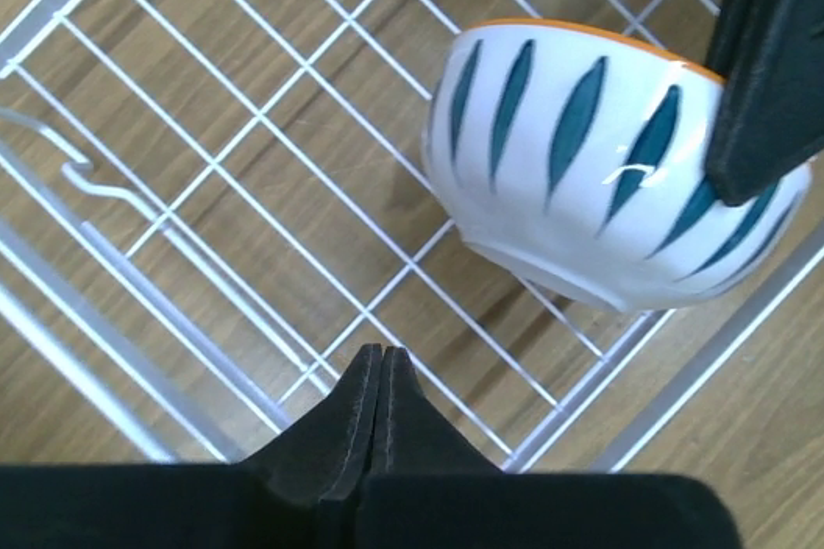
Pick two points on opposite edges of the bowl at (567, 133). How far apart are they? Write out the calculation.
Physical size ≈ 9.6 cm
Opposite edges: (431, 100), (778, 238)
Size in the image = √((778 − 431)² + (238 − 100)²) = 373 px
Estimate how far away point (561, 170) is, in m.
0.144
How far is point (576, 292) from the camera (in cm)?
17.4
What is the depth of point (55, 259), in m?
0.287
